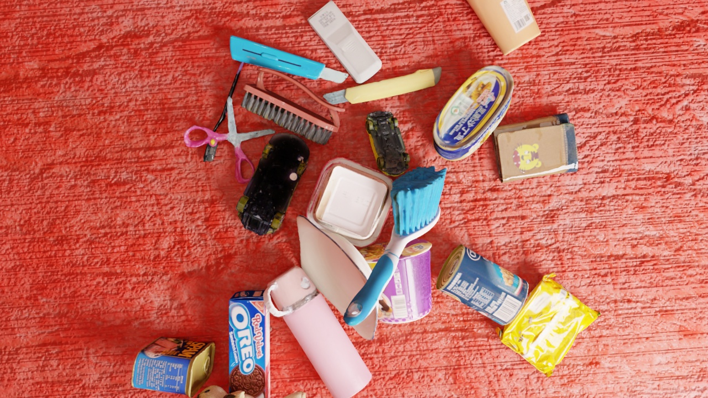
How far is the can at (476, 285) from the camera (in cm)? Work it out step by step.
Opposite edges: (443, 263), (521, 307)
Physical size ~ 13.0 cm
Size in the image = sqrt((521 - 443)**2 + (307 - 263)**2) = 90 px
Focal length ~ 510 px
Distance = focal length * physical size / size in the image = 510 * 13.0 / 90 = 73.7 cm
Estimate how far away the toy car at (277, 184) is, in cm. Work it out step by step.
Opposite edges: (297, 136), (251, 231)
Physical size ~ 15.7 cm
Size in the image = sqrt((297 - 251)**2 + (231 - 136)**2) = 106 px
Distance = focal length * physical size / size in the image = 510 * 15.7 / 106 = 75.5 cm
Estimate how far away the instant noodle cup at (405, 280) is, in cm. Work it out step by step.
Opposite edges: (385, 242), (386, 323)
Physical size ~ 11.5 cm
Size in the image = sqrt((386 - 385)**2 + (323 - 242)**2) = 81 px
Distance = focal length * physical size / size in the image = 510 * 11.5 / 81 = 72.4 cm
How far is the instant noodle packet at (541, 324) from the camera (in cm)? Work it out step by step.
Opposite edges: (574, 295), (521, 356)
Physical size ~ 11.9 cm
Size in the image = sqrt((574 - 521)**2 + (356 - 295)**2) = 81 px
Distance = focal length * physical size / size in the image = 510 * 11.9 / 81 = 74.9 cm
